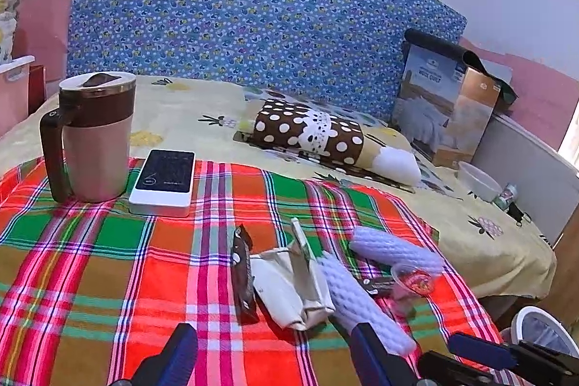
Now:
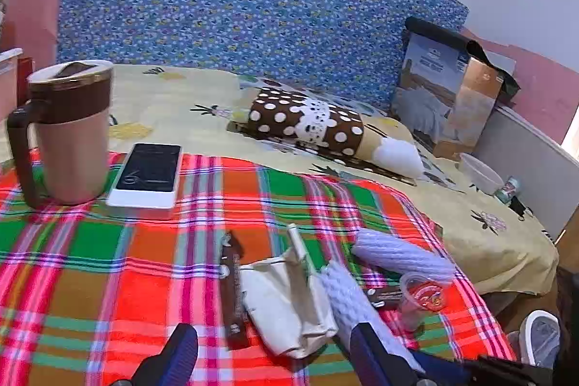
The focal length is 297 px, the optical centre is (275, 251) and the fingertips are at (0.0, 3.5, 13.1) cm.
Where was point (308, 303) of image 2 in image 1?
[309, 285]
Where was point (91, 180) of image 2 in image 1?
[113, 180]
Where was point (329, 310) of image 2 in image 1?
[327, 293]
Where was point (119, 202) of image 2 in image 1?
[139, 200]
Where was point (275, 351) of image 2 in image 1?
[280, 325]
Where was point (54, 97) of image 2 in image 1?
[84, 104]
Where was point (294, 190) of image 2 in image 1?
[298, 193]
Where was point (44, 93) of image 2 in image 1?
[74, 99]
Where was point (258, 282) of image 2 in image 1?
[265, 268]
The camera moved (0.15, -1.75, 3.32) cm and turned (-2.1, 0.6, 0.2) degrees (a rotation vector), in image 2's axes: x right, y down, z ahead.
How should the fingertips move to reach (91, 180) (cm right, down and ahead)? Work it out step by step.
Match in image 1: (113, 180)
Lens distortion: too large to triangulate
Estimated depth ~ 24.7 cm
Right of the camera ~ -18.3 cm
Down from the camera ~ -7.0 cm
Offset = (right, down, depth) - fingertips = (-18.3, -7.0, 24.7) - (0.0, 3.5, 13.1) = (-18.3, -10.5, 11.6) cm
Would the fingertips close on that exact spot? no
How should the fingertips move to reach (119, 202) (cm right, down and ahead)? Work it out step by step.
Match in image 1: (139, 200)
Lens distortion: too large to triangulate
Estimated depth ~ 25.1 cm
Right of the camera ~ -14.8 cm
Down from the camera ~ -4.6 cm
Offset = (right, down, depth) - fingertips = (-14.8, -4.6, 25.1) - (0.0, 3.5, 13.1) = (-14.8, -8.1, 12.0) cm
Would the fingertips close on that exact spot? no
